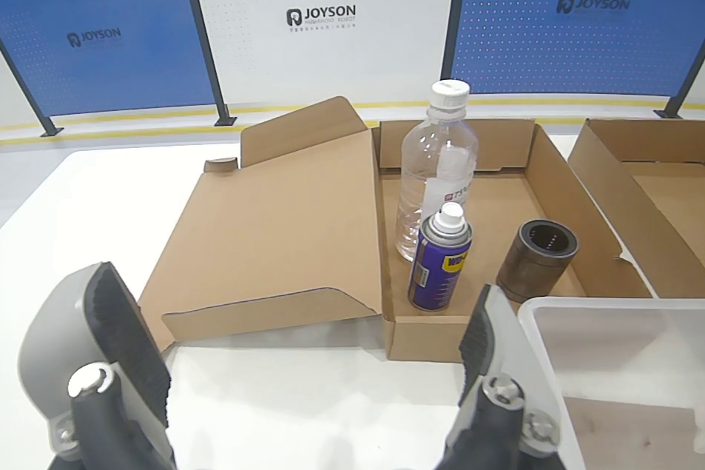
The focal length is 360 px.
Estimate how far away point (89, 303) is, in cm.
9.4
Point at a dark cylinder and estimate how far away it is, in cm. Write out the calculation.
Pixel: (543, 248)
Opposite edges: (511, 246), (559, 277)
Size in the image = √((559 − 511)² + (277 − 246)²) = 57 px
Physical size ≈ 4.9 cm
Distance from the camera = focal length × physical size ÷ size in the image = 360 × 4.9 ÷ 57 = 30.9 cm
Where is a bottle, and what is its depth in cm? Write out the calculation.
Pixel: (438, 153)
Opposite edges: (401, 167), (473, 173)
Size in the image = √((473 − 401)² + (173 − 167)²) = 72 px
Physical size ≈ 6.2 cm
Distance from the camera = focal length × physical size ÷ size in the image = 360 × 6.2 ÷ 72 = 31.0 cm
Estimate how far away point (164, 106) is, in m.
2.603
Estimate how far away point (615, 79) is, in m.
2.033
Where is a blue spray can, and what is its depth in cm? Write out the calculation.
Pixel: (444, 237)
Opposite edges: (415, 251), (465, 260)
Size in the image = √((465 − 415)² + (260 − 251)²) = 51 px
Physical size ≈ 4.2 cm
Distance from the camera = focal length × physical size ÷ size in the image = 360 × 4.2 ÷ 51 = 29.6 cm
